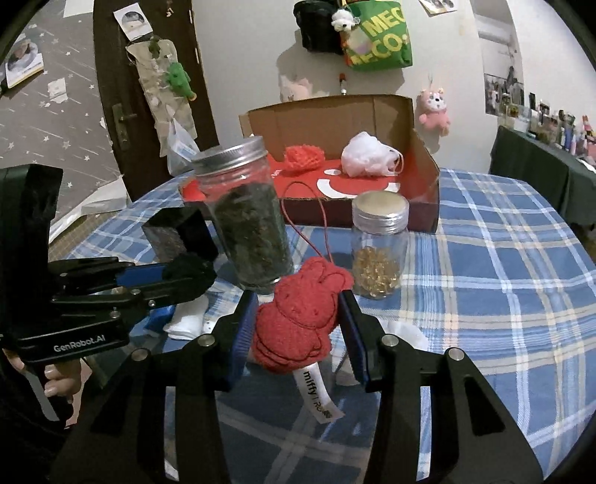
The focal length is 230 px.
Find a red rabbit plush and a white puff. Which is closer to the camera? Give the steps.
Red rabbit plush: at (298, 319), depth ≈ 10.5 cm
White puff: at (367, 154), depth ≈ 34.5 cm
Depths: 10.5 < 34.5
Closer to the camera: red rabbit plush
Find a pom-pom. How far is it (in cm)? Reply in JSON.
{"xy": [190, 266], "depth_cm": 15.7}
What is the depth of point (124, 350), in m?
0.156
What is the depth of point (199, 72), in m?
1.197
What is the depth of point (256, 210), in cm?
16.2
